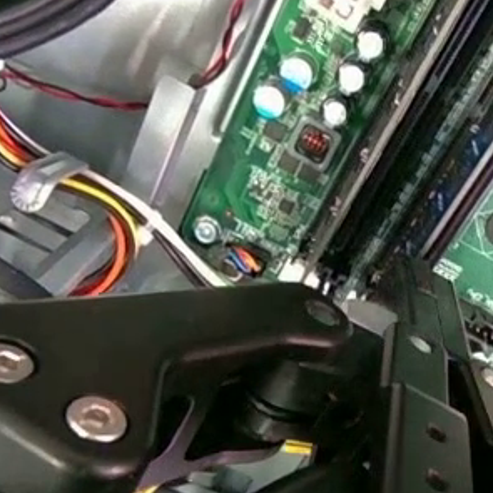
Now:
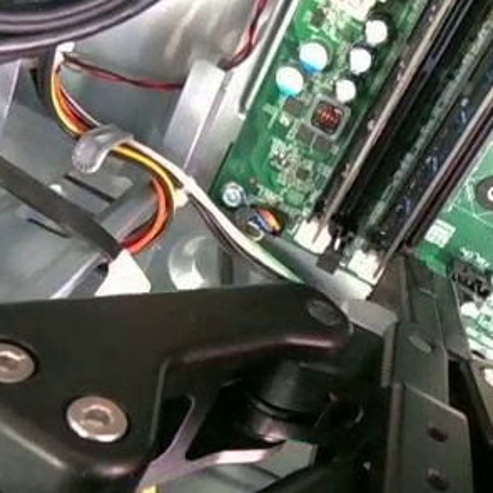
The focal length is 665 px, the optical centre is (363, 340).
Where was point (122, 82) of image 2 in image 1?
[78, 101]
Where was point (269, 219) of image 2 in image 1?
[248, 260]
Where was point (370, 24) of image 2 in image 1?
[362, 36]
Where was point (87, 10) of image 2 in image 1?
[10, 23]
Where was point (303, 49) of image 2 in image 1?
[284, 64]
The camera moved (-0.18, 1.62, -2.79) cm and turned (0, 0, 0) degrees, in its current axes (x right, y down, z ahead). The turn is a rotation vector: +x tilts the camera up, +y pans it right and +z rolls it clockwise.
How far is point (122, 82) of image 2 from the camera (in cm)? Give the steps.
Match in image 1: (78, 101)
Lens distortion: small
Without the rotation = (78, 101) rotated by (0, 0, 0) degrees = (78, 101)
Shift in x = 78 − 122 = -44 px
Pixels from centre = 78 − 363 = -285 px
Depth = (focal length × move right − pixels from centre × move ahead) ÷ shift = (665 × (-0.18) − (-285) × (-2.79)) ÷ (-44) = (-119.7 − 795.15) ÷ (-44) = -914.85 ÷ (-44) = 20.8 cm
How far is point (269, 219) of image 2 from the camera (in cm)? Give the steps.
Match in image 1: (248, 260)
Lens distortion: small
Without the rotation = (248, 260) rotated by (0, 0, 0) degrees = (248, 260)
Shift in y = 260 − 219 = 41 px
Pixels from centre = 260 − 340 = -80 px
Depth = (focal length × move down − pixels from centre × move ahead) ÷ shift = (665 × 1.62 − (-80) × (-2.79)) ÷ 41 = (1077.3 − 223.2) ÷ 41 = 854.1 ÷ 41 = 20.8 cm
